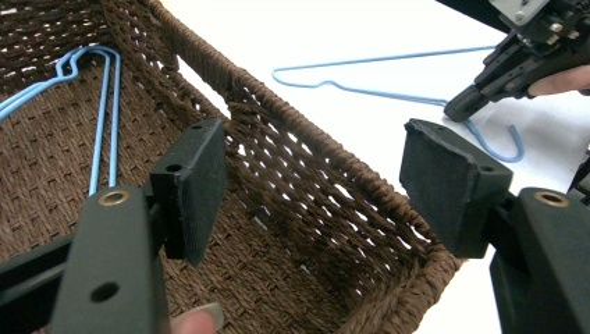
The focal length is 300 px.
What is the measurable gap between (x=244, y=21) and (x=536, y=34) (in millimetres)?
341

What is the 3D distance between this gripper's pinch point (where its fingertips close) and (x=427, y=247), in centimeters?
6.4

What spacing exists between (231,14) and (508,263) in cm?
46.0

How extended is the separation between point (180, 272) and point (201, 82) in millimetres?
211

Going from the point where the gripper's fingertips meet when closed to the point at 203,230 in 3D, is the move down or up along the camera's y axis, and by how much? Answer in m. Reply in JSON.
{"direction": "down", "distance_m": 0.023}

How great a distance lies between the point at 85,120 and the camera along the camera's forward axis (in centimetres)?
27.8

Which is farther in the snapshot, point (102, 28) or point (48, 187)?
point (102, 28)

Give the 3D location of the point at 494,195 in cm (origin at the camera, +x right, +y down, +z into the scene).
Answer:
(5.1, 0.7, 7.7)

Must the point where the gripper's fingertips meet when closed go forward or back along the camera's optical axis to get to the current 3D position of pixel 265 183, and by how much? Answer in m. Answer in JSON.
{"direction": "forward", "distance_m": 0.097}

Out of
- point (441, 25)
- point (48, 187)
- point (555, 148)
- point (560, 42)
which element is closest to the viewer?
point (48, 187)

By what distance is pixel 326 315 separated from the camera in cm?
20.4

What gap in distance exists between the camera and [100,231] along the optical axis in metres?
0.063

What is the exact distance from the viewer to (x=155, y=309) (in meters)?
0.050

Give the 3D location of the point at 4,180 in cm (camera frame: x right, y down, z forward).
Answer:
(-22.5, 1.0, 23.3)

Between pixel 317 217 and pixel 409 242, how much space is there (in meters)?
0.059

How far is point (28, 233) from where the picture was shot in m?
0.212

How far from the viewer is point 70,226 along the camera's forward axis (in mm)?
219

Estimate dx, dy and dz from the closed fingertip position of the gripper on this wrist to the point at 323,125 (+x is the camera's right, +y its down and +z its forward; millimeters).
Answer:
(25, -39, 211)

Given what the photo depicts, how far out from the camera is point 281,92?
344 millimetres

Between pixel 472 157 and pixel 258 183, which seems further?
pixel 258 183

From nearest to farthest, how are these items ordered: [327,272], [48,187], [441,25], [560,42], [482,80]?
[327,272] → [48,187] → [560,42] → [482,80] → [441,25]

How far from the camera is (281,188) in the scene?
19.3 cm

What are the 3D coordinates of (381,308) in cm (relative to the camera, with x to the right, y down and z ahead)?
(3.5, 5.7, 12.2)

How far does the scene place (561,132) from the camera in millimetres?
364

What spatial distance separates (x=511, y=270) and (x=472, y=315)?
0.611ft

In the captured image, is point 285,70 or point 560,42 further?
point 285,70

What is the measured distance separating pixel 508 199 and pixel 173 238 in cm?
8.9
